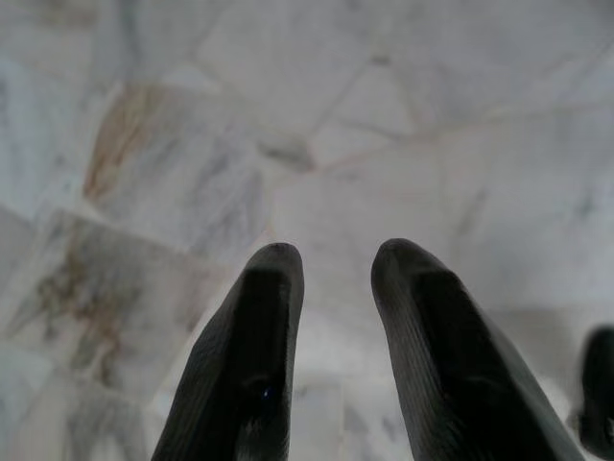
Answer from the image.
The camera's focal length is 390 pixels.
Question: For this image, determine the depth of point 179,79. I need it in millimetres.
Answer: 850 millimetres

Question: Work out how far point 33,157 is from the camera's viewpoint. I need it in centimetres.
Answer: 91.6 centimetres

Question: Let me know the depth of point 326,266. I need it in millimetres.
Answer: 736 millimetres

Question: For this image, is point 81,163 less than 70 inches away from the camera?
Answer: yes

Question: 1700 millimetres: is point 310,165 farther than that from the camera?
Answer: no

